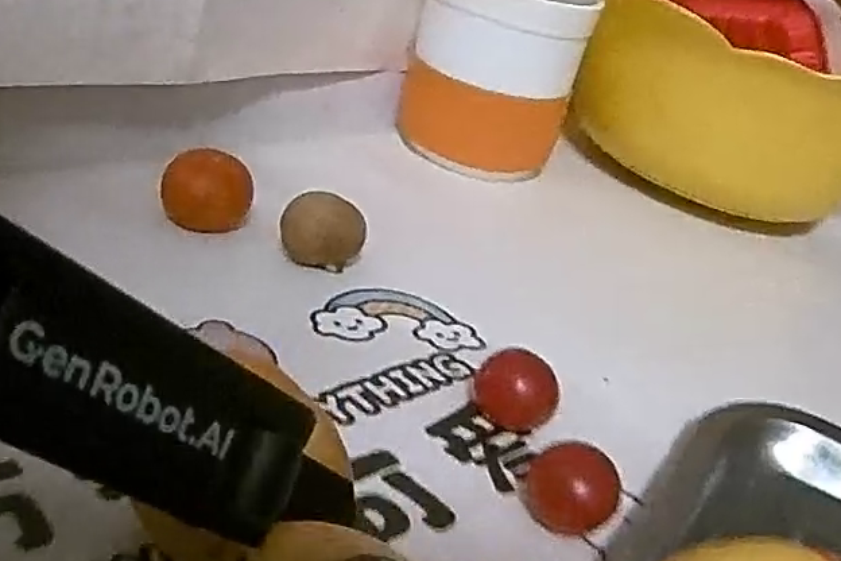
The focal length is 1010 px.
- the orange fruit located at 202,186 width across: 0.03 m
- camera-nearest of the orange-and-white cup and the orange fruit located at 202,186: the orange fruit
